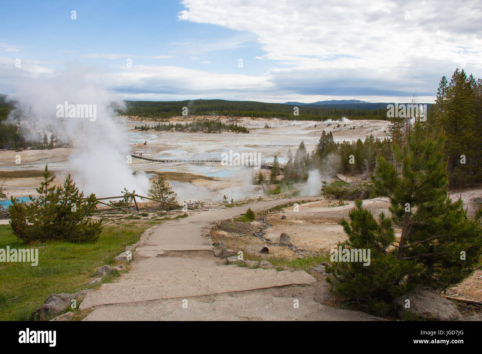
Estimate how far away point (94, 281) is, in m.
7.035
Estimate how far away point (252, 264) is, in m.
8.867
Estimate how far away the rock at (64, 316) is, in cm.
515.8
